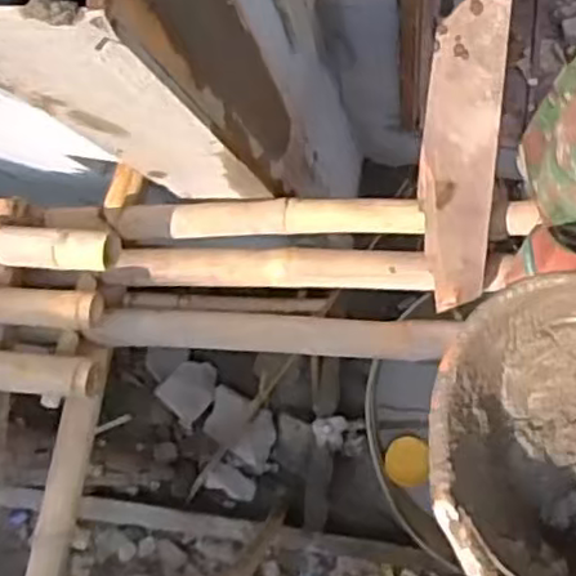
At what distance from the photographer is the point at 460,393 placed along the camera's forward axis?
2.212 ft

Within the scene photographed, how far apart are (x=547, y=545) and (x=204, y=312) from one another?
2.777ft

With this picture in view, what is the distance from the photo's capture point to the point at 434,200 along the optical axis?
50.05 inches

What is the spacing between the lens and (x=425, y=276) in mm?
1340

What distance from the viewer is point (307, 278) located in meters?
1.380

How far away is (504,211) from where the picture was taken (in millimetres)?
1347

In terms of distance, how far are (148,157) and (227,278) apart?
338 mm

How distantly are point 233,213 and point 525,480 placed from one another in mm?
816

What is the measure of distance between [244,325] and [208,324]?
62mm

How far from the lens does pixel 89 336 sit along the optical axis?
1422 millimetres

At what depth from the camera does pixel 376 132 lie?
9.248 feet

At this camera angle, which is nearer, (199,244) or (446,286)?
(446,286)

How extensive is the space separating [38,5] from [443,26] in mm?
866

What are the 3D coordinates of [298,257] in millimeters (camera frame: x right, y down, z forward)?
(20, -56, 1370)

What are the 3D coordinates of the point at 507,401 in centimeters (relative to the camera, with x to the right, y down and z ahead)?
(19.4, 9.8, 71.8)

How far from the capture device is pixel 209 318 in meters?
1.439

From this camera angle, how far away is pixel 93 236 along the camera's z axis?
1.294 metres

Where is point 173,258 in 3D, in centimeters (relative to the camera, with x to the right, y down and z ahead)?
(-18.8, -5.6, 139.5)

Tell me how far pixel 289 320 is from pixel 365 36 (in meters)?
0.849
